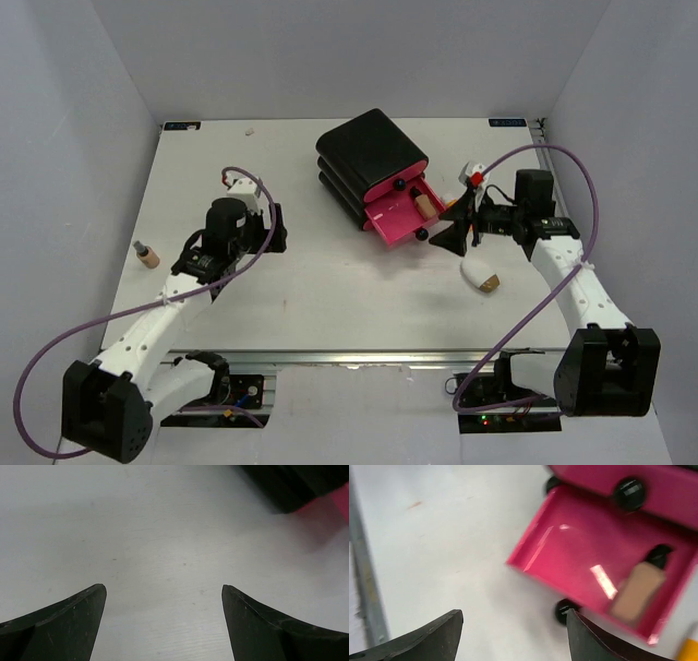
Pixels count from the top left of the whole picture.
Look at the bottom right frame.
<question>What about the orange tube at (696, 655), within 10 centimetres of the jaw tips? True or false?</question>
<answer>False.</answer>
